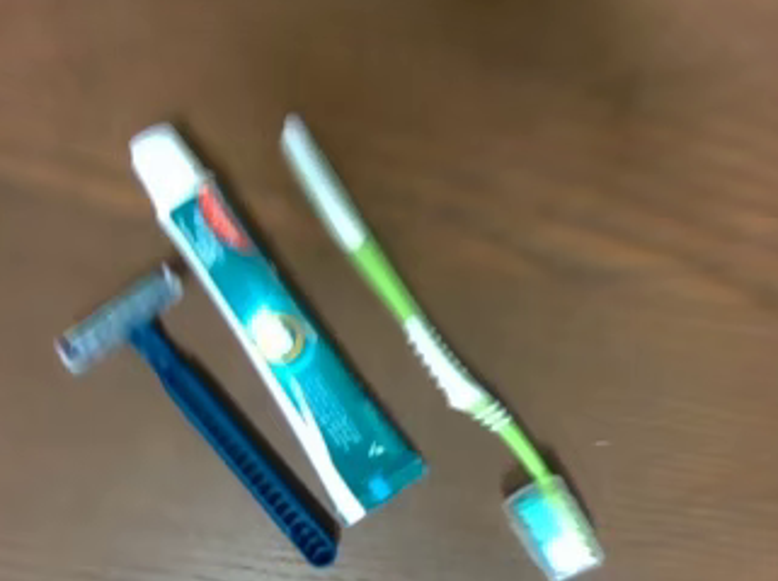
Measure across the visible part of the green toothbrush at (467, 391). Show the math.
Actual size ≈ 20.3 cm
Edges: (295, 114), (580, 572)
Size in pixels = √((580 − 295)² + (572 − 114)²) = 539 px
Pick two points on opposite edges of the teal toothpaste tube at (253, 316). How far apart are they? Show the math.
Actual size ≈ 15.2 cm
Edges: (131, 151), (388, 497)
Size in pixels = √((388 − 131)² + (497 − 151)²) = 431 px
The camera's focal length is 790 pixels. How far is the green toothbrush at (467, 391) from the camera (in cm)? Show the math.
Distance from the camera = focal length × actual size / size in pixels = 790 × 20.3 / 539 = 29.8 cm
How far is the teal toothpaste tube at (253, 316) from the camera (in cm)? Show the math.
Distance from the camera = focal length × actual size / size in pixels = 790 × 15.2 / 431 = 27.9 cm
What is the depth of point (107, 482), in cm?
27.8
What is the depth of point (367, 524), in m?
0.294
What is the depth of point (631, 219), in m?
0.316
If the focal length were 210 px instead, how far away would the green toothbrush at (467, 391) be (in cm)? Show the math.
Distance from the camera = focal length × actual size / size in pixels = 210 × 20.3 / 539 = 7.9 cm
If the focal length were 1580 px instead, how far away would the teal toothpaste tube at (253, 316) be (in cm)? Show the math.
Distance from the camera = focal length × actual size / size in pixels = 1580 × 15.2 / 431 = 55.7 cm
